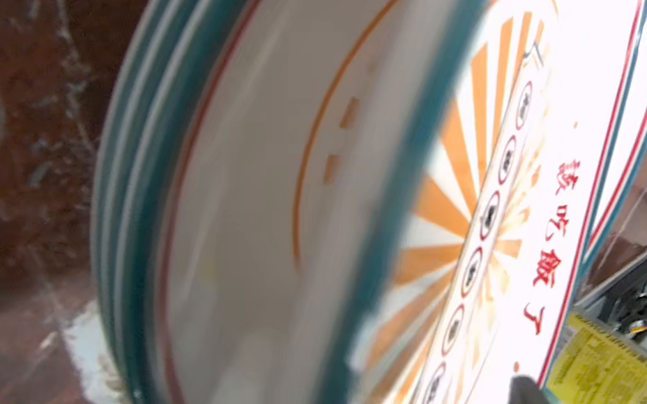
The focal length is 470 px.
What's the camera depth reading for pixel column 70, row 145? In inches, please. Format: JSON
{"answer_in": 4.0}
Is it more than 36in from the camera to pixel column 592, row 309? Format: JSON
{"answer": false}
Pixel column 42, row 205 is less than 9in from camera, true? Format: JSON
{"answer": true}
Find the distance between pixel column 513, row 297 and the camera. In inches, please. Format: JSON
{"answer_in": 6.5}
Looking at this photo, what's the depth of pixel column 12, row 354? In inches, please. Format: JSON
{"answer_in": 4.6}
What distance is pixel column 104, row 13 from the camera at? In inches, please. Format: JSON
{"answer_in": 3.6}
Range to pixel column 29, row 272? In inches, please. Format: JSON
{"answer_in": 4.3}
